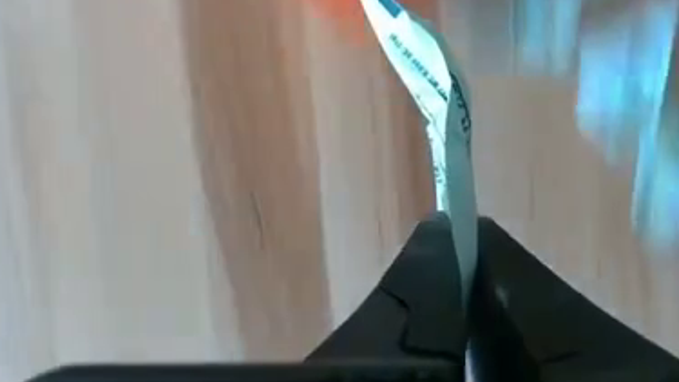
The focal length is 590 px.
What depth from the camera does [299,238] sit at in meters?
0.20

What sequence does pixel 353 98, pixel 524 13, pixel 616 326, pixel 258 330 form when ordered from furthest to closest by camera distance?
pixel 258 330
pixel 353 98
pixel 524 13
pixel 616 326

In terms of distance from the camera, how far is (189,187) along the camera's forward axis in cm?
20.7

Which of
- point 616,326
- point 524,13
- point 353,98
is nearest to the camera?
point 616,326

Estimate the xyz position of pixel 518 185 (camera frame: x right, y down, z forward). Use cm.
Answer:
(5.5, -0.2, 17.5)

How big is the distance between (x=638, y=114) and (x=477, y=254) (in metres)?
0.10

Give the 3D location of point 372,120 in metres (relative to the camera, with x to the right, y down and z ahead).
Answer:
(0.011, -0.022, 0.185)

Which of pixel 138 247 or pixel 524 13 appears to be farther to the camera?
pixel 138 247

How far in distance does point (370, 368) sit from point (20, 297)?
0.753ft

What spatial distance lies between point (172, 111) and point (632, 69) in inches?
5.82

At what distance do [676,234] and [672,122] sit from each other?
1.31 inches

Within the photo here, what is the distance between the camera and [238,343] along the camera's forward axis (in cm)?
21.0

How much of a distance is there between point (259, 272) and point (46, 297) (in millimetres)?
84

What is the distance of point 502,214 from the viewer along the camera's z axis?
177 millimetres

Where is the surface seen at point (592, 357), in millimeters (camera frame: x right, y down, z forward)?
(26, 17, 58)

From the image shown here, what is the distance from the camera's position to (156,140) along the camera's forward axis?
20.8cm

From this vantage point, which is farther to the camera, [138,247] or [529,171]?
[138,247]

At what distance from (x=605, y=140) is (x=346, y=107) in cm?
8.0

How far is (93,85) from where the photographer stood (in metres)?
0.21

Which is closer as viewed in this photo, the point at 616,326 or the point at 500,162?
the point at 616,326

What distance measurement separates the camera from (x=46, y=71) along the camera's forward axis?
0.22 meters

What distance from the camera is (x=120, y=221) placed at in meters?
0.22

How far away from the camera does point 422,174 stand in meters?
0.18
